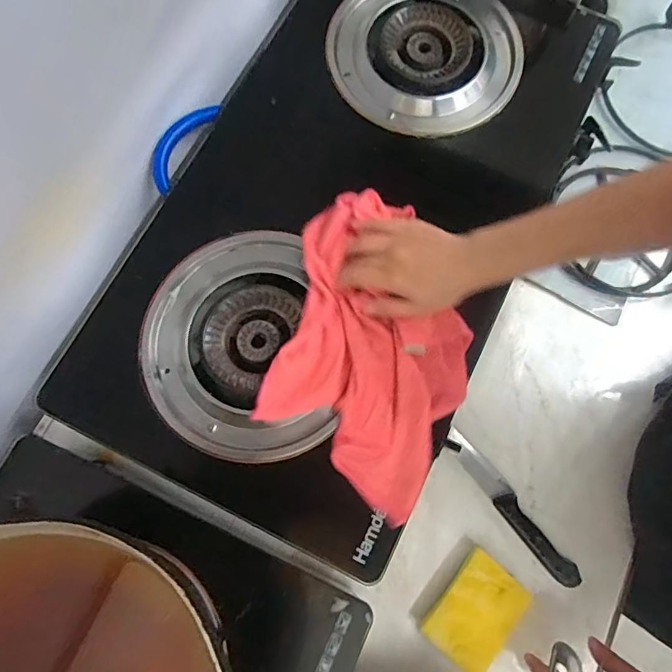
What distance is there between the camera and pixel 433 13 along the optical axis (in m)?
0.535

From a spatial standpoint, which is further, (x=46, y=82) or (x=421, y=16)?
(x=46, y=82)

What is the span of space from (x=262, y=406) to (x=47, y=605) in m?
0.248

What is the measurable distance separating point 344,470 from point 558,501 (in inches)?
10.06

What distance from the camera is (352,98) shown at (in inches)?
21.12

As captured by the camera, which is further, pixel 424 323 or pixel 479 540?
pixel 479 540

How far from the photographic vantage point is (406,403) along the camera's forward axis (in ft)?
1.488

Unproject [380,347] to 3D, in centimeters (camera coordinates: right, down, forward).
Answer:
(4.5, 1.1, 46.1)

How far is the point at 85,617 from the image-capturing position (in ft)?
1.462

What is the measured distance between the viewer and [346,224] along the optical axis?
1.572ft

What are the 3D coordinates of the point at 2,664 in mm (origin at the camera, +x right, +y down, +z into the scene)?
(-266, 265, 410)

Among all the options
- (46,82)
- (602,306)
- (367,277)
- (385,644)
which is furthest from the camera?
(46,82)

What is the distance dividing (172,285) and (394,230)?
0.776 feet

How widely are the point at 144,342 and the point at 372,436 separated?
0.249 metres

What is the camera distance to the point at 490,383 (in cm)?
54.3

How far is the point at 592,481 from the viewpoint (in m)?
0.512

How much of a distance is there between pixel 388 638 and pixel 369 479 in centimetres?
18.8

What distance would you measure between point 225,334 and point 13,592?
11.00 inches

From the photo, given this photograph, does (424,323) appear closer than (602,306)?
Yes

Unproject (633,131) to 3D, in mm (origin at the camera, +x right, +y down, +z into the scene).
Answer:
(398, -272, 587)

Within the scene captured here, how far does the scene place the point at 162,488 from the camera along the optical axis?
0.484 metres

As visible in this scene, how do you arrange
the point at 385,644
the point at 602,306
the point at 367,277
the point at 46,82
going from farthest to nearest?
the point at 46,82, the point at 602,306, the point at 385,644, the point at 367,277

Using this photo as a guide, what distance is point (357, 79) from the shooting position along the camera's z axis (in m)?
0.537
